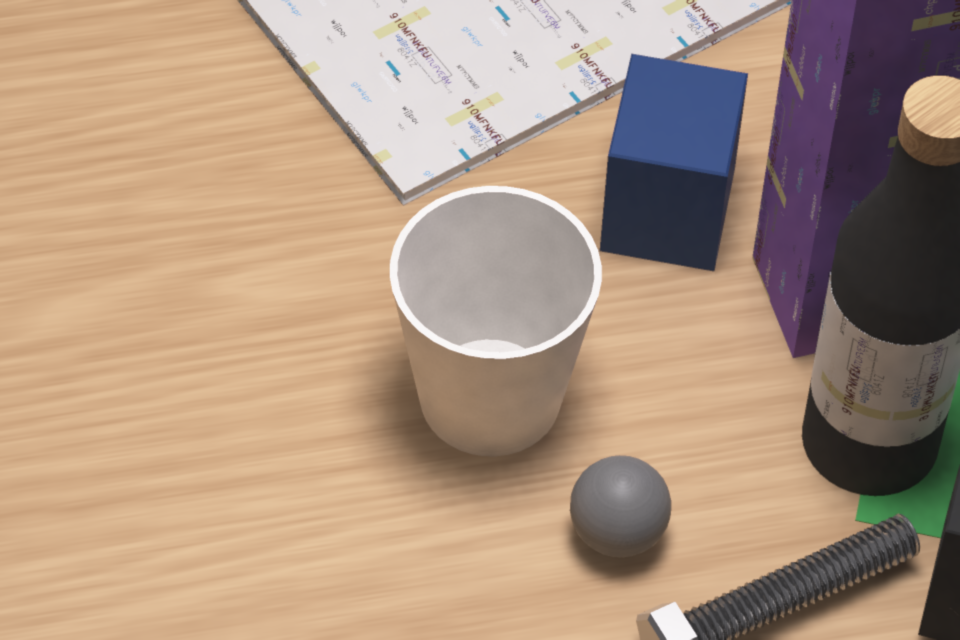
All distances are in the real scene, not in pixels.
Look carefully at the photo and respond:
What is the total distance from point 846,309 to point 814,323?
112 millimetres

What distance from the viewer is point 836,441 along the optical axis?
1.396 metres

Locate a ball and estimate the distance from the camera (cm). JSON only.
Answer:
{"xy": [620, 506], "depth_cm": 136.7}

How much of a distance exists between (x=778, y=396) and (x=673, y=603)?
0.449 ft

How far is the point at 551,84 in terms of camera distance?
60.32 inches

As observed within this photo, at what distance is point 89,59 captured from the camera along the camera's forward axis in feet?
5.077

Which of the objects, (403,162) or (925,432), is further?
(403,162)

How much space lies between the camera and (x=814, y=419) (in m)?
1.405

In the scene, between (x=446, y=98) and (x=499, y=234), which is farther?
(x=446, y=98)

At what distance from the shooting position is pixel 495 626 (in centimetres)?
137.9

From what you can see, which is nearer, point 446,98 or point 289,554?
point 289,554

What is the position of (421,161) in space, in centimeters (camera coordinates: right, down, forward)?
(-2.7, -7.2, 150.5)

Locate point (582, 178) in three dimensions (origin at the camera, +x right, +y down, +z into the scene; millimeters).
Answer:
(47, -65, 1514)

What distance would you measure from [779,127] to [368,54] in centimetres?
23.2

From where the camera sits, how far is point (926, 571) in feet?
4.589

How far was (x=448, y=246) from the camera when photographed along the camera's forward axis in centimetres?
140.6

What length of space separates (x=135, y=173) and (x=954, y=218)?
411 millimetres

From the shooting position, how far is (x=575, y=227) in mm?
1381

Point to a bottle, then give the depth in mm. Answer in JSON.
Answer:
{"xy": [893, 312], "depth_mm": 1307}
